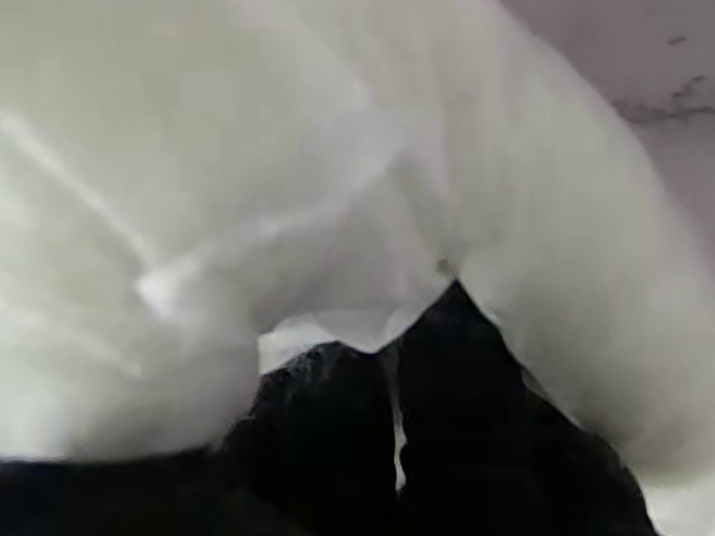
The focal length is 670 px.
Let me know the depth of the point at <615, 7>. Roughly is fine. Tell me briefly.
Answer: From the lens, the point at <615, 7> is about 11 cm away.
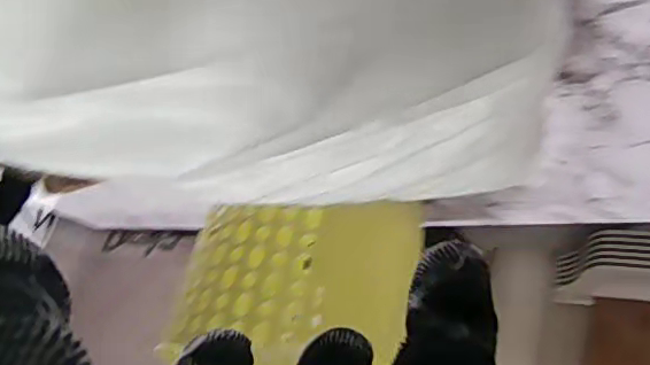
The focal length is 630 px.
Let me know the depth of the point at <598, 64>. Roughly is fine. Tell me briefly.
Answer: From the lens, the point at <598, 64> is about 32 cm away.
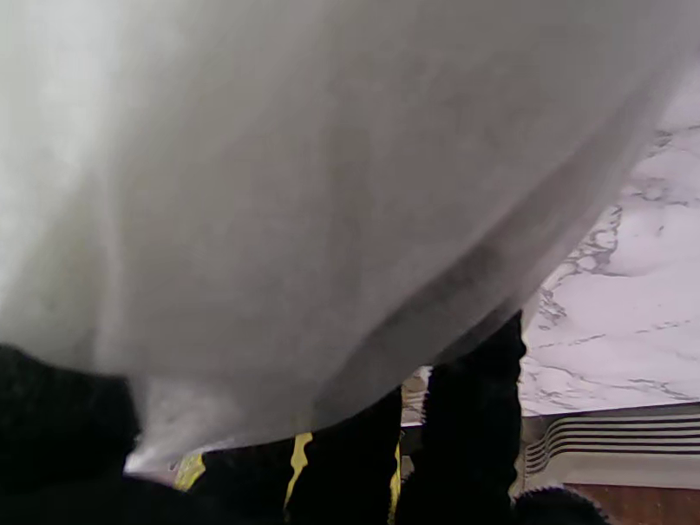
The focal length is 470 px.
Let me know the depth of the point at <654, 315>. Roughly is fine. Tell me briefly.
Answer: From the lens, the point at <654, 315> is about 25 cm away.
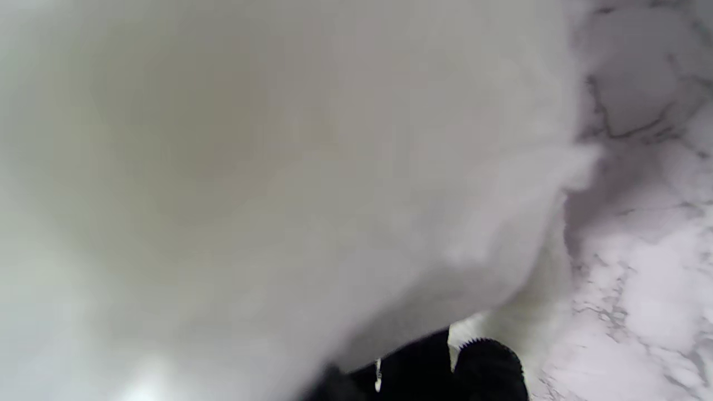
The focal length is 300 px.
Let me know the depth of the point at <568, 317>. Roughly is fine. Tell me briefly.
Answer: From the lens, the point at <568, 317> is about 17 cm away.
